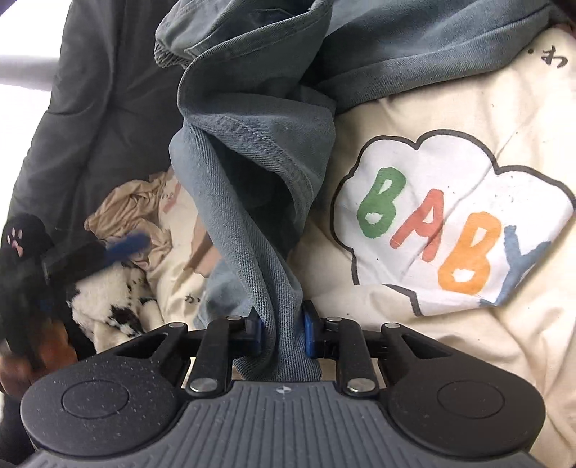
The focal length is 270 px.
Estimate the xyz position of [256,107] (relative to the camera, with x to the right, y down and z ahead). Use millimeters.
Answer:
(-16, -73, 129)

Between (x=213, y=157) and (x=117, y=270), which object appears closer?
(x=213, y=157)

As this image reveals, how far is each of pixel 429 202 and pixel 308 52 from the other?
13.0cm

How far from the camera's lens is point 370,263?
167 mm

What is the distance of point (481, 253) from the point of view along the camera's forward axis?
11.4 centimetres

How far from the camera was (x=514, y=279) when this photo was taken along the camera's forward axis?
98 mm

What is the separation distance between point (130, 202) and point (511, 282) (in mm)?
602

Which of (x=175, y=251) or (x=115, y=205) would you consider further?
(x=115, y=205)

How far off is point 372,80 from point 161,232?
40.0cm

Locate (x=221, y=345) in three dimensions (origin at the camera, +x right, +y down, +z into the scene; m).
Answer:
(-0.019, 0.030, 0.074)

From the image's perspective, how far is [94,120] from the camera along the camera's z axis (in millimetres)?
432

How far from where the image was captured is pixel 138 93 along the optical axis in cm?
43.8

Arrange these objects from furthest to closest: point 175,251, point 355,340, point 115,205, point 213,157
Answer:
point 115,205
point 175,251
point 213,157
point 355,340

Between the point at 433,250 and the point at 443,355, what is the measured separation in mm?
86

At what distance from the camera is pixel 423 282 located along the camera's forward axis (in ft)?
0.449

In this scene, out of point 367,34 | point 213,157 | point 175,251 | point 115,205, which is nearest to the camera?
point 213,157

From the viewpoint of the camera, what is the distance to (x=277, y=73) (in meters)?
0.152

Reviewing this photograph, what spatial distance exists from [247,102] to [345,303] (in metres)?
0.138

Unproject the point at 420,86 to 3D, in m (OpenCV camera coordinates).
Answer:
(0.096, -0.112, 0.150)

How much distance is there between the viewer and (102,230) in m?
0.469

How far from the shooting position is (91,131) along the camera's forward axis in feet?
1.450

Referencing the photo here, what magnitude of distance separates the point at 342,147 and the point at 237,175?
10.4 cm
